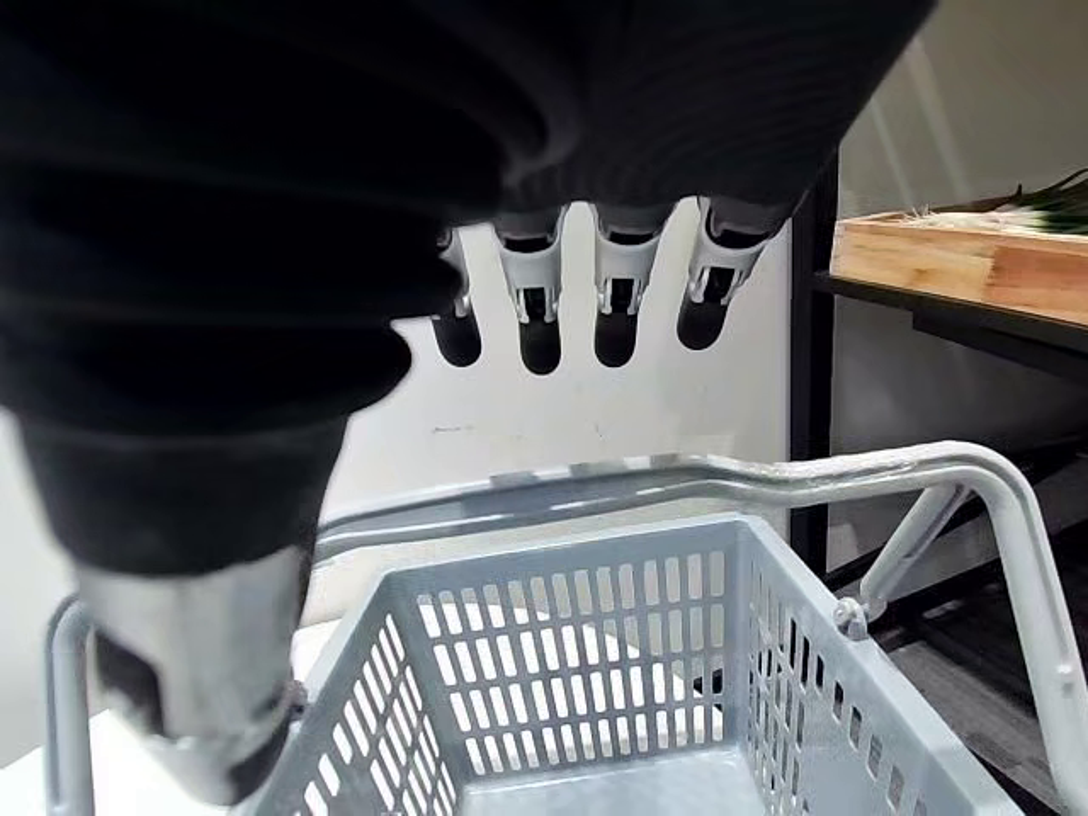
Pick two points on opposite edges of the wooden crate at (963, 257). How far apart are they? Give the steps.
Real size ≈ 7.4 cm
Edge pixels: (958, 299), (968, 230)
Size in pixels = √((968 − 958)² + (299 − 230)²) = 70 px
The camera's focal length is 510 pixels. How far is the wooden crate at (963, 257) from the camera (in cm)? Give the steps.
Depth = focal length × real size ÷ size in pixels = 510 × 7.4 ÷ 70 = 53.9 cm
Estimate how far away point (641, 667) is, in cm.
38.5
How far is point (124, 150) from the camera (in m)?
0.042
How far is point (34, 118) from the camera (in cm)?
3.9
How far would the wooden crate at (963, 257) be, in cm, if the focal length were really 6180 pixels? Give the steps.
Depth = focal length × real size ÷ size in pixels = 6180 × 7.4 ÷ 70 = 653.3 cm
